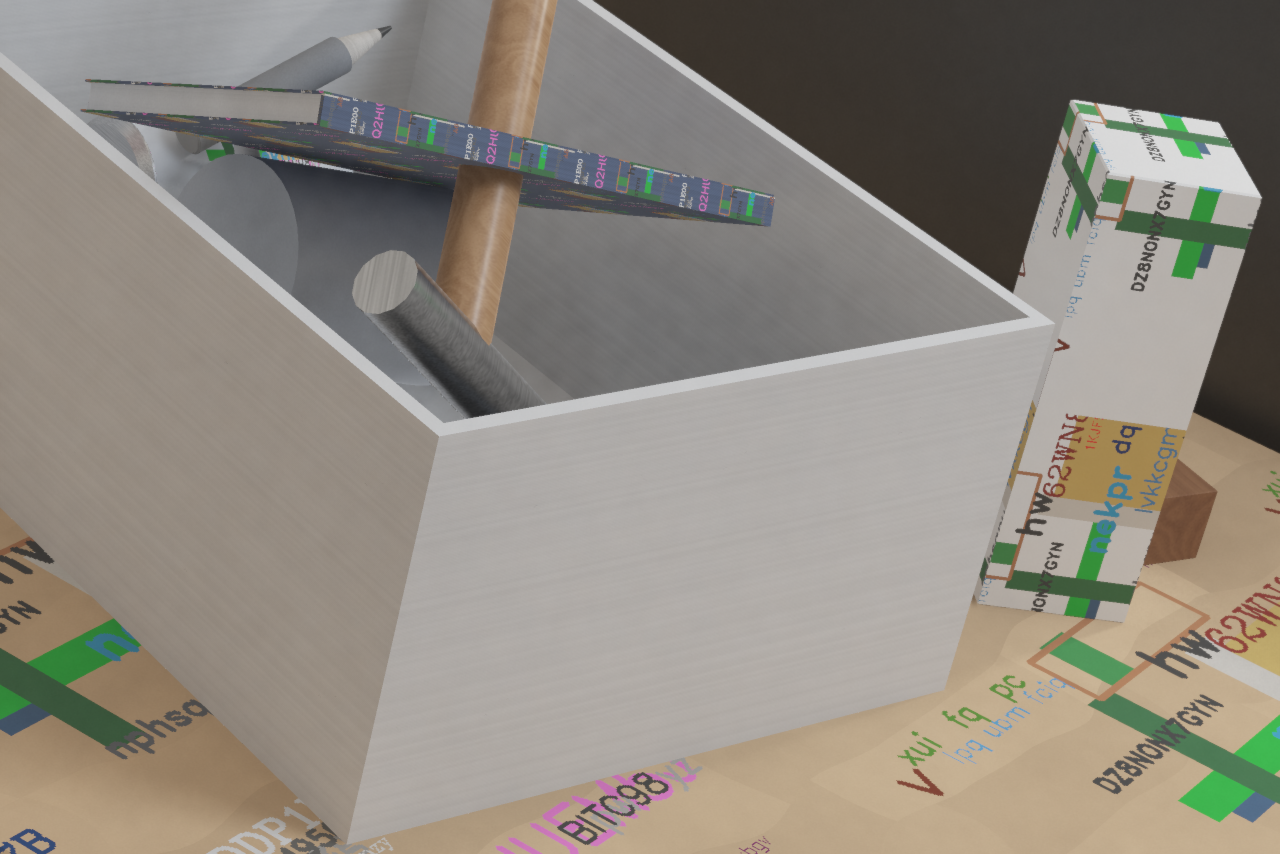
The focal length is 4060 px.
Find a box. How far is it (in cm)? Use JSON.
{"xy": [1115, 350], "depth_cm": 165.9}
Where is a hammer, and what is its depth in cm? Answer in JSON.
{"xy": [474, 239], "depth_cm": 152.2}
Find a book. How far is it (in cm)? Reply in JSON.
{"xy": [422, 148], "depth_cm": 149.7}
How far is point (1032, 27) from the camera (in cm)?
193.1
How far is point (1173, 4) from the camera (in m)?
1.89
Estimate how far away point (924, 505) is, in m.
1.57
